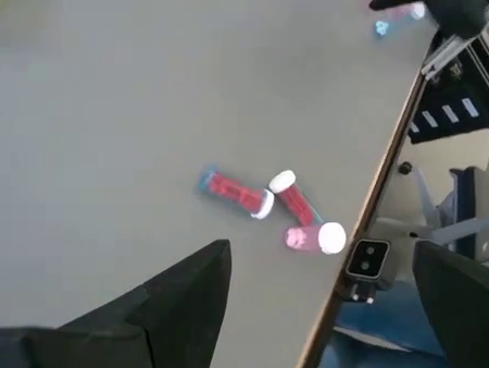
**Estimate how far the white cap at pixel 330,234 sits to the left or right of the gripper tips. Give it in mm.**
22 mm to the right

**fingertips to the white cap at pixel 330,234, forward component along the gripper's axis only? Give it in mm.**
roughly 177 mm

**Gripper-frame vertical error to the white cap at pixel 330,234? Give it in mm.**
81 mm down

